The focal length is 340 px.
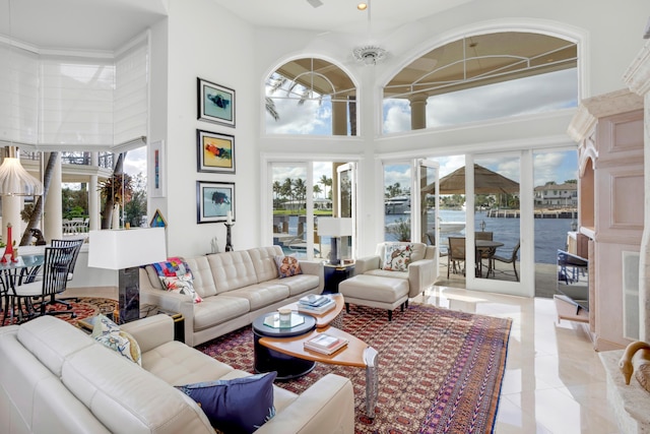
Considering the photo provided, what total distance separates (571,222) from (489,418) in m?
3.98

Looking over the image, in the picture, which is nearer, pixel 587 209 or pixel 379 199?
pixel 587 209

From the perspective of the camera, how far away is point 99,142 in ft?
17.8

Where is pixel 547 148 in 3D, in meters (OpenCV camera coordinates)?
(3.27, -1.00, 4.97)

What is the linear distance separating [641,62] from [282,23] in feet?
17.1

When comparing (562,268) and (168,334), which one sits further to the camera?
(562,268)

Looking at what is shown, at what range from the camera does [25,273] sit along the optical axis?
196 inches

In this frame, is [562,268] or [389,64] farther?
[389,64]

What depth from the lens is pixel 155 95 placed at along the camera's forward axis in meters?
4.61

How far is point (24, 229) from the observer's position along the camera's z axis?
21.2ft

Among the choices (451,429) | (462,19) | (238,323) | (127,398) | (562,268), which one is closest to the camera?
(127,398)

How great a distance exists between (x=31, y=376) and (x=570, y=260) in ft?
16.3

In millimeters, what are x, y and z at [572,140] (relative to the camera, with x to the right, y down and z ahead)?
(3418, -1053, 4684)

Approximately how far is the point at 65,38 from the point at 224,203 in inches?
134

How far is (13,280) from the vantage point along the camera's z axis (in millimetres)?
4375

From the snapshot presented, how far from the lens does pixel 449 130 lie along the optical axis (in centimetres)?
568

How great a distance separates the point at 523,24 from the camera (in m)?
5.03

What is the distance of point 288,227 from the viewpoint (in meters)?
6.21

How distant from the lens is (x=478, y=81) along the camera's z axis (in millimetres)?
5516

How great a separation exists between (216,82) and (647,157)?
5039mm

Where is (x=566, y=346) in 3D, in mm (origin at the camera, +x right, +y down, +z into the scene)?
(2405, 1286, 3379)

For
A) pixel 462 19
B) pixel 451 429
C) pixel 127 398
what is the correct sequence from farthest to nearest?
1. pixel 462 19
2. pixel 451 429
3. pixel 127 398

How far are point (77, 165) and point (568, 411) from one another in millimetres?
8389
